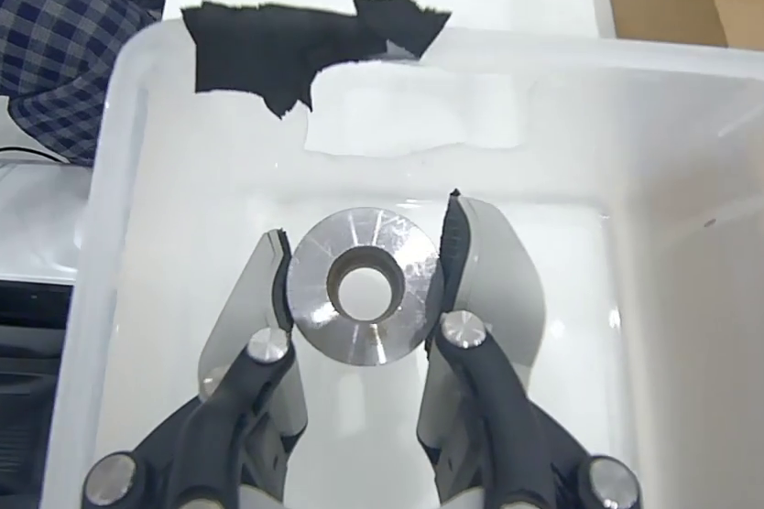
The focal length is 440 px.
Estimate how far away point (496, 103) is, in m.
0.137
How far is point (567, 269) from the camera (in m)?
0.199
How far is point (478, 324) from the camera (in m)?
0.089
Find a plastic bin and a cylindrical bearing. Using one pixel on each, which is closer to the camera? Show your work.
Plastic bin: pixel (678, 191), depth ~ 16.4 cm
Cylindrical bearing: pixel (356, 239), depth ~ 11.0 cm
Comparison: 11.0 < 16.4
Closer: cylindrical bearing
